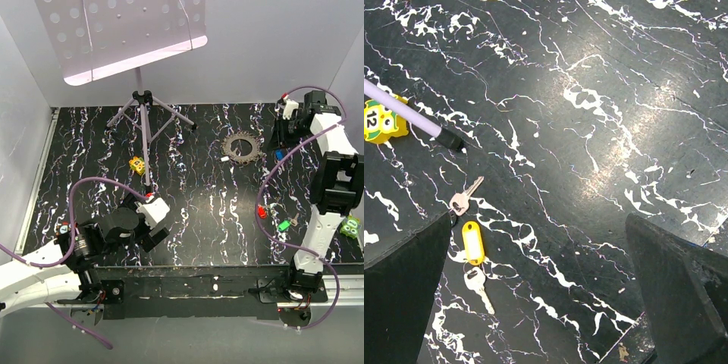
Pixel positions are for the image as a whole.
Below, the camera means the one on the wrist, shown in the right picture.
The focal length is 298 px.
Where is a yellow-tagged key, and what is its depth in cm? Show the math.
Position in the image: (472, 242)
Edges: (469, 221), (477, 265)
Apparent span = √((477 − 469)² + (265 − 221)²) = 45 px
Real span ≈ 5.1 cm
Distance from the camera = focal length × real span / apparent span = 298 × 5.1 / 45 = 33.8 cm
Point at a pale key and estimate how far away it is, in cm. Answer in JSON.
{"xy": [464, 198], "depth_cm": 34.4}
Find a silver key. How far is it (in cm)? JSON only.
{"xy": [477, 284], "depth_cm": 32.6}
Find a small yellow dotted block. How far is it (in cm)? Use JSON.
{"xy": [377, 121], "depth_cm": 37.5}
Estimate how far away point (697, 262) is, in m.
0.083
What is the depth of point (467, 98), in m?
0.361
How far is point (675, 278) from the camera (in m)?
0.092
